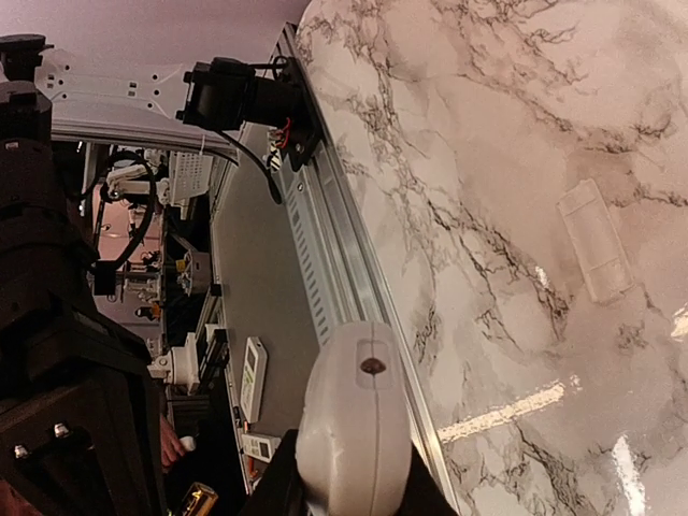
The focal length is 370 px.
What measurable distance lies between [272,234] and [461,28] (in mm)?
372

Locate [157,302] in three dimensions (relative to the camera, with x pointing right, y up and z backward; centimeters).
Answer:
(-157.0, -41.8, -300.2)

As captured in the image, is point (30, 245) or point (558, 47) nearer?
point (30, 245)

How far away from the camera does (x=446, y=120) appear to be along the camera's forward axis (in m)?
0.238

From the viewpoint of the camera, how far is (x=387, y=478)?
0.062 m

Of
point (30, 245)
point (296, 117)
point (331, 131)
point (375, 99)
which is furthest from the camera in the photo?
point (296, 117)

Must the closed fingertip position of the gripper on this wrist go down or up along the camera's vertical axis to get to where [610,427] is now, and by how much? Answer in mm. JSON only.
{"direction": "down", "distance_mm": 30}

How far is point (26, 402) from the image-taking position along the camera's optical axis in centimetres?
8.1

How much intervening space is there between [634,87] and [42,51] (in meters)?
0.514

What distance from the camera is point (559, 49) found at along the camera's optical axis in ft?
0.518

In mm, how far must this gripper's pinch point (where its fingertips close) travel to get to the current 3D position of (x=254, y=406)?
491

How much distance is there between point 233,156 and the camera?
0.746m

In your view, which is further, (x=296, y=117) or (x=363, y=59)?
(x=296, y=117)

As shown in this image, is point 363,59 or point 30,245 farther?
point 363,59

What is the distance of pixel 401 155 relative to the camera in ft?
0.919

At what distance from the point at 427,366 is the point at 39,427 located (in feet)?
0.739

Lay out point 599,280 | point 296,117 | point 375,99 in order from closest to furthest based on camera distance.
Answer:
point 599,280, point 375,99, point 296,117

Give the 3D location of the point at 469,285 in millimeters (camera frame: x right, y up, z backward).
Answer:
(82, -18, -217)

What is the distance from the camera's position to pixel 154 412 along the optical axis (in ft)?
0.423

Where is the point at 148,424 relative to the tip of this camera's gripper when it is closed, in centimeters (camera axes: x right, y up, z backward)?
(-7.5, -1.4, -2.7)

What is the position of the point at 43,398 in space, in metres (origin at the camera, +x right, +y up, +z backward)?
(-0.090, -0.044, -0.084)

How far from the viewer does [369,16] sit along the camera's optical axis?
0.328 m

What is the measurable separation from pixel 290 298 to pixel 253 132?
33.4cm

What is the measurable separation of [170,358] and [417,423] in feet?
2.840

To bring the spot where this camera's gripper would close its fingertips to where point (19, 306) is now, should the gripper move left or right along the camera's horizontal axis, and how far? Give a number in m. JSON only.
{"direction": "left", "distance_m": 0.090}

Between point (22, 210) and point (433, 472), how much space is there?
28.6cm

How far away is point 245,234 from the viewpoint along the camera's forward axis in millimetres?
634
